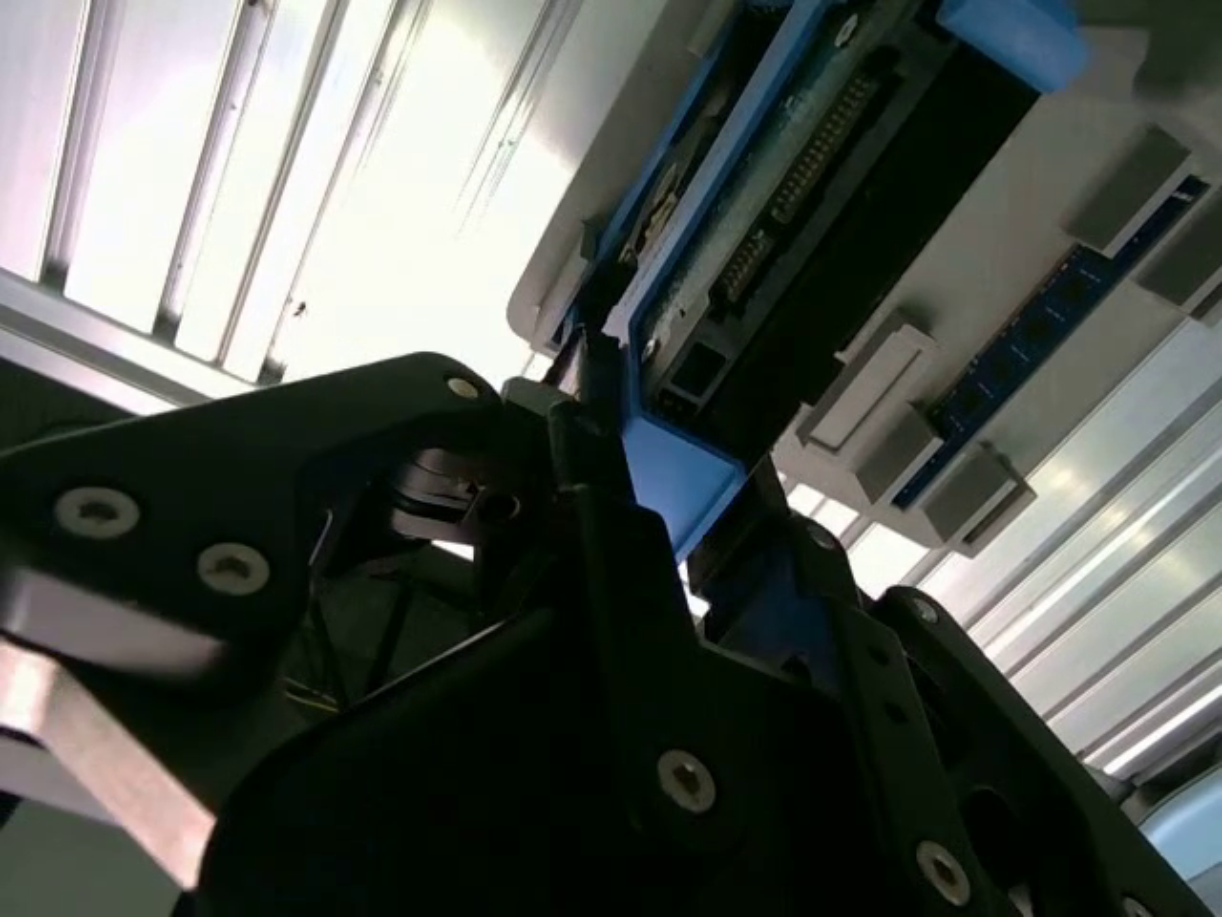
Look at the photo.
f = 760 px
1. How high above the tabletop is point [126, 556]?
It's 21.5cm up.
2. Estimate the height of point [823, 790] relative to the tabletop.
It's 21.4cm up.
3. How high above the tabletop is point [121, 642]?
Its height is 22.0cm.
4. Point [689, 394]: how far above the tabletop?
Its height is 15.8cm.
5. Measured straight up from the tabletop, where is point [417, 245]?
It's 0.0cm up.
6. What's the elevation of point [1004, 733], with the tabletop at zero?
Its height is 19.6cm.
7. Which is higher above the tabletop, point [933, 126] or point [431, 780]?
It's point [431, 780].
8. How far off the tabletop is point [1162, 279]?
Its height is 1.6cm.
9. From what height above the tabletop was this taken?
It's 26.3cm up.
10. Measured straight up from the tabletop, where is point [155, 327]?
It's 0.0cm up.
